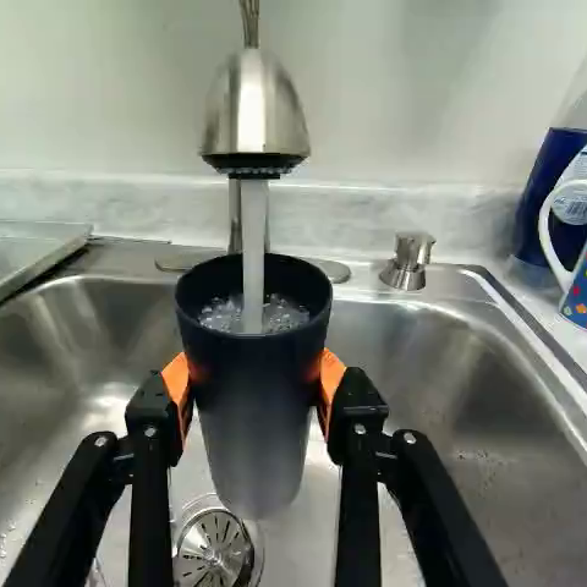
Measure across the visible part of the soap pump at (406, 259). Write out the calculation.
Actual span ≈ 6.6 cm
Opposite edges: (400, 290), (412, 232)
Span in the image = √((412 - 400)² + (290 - 232)²) = 59 px
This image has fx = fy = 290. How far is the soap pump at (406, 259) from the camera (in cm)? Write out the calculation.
Depth = focal length × actual span / span in the image = 290 × 6.6 / 59 = 32.4 cm
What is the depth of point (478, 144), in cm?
35.4
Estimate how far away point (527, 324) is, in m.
0.287
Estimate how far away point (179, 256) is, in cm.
40.7
